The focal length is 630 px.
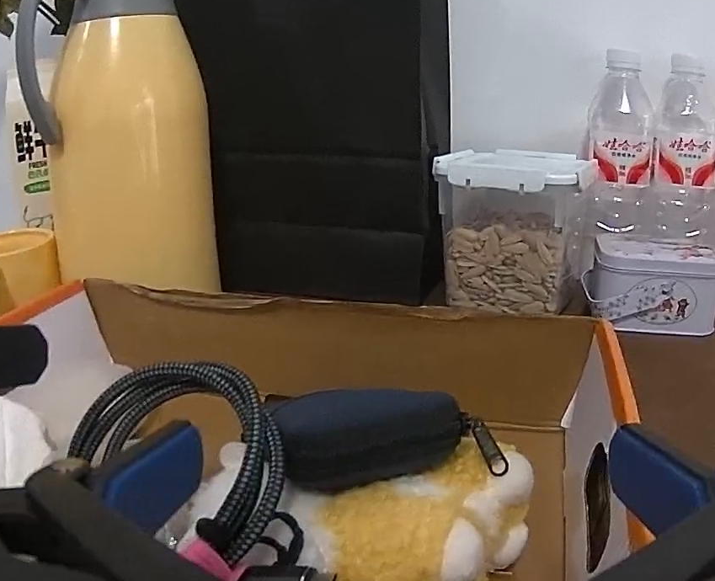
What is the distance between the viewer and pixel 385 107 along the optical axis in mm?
499

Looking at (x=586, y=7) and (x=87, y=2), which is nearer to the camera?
(x=87, y=2)

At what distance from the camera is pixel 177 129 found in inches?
18.12

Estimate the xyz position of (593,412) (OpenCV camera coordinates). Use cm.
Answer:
(10.8, 5.7, 27.1)

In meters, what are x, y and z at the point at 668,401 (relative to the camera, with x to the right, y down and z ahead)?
(0.197, 0.072, 0.360)

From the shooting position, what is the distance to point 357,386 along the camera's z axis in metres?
0.361

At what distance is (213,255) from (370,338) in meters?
0.227

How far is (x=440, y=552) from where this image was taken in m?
0.179

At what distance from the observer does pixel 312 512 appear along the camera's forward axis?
203mm

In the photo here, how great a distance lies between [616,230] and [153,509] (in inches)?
19.49

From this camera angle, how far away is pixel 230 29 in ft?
1.763

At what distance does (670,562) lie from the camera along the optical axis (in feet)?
0.204

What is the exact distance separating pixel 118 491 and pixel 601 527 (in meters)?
0.173

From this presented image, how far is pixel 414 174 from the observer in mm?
507

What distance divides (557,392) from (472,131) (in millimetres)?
341

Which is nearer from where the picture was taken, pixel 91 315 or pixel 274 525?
pixel 274 525

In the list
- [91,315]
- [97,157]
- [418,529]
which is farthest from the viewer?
[97,157]

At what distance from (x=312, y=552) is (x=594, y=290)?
370mm

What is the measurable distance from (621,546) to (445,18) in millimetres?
470

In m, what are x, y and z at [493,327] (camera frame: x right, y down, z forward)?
(0.071, 0.020, 0.325)

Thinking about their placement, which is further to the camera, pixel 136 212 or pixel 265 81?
pixel 265 81

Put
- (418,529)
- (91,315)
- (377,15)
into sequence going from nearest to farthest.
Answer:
1. (418,529)
2. (91,315)
3. (377,15)

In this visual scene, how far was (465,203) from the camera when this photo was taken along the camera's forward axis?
19.17 inches
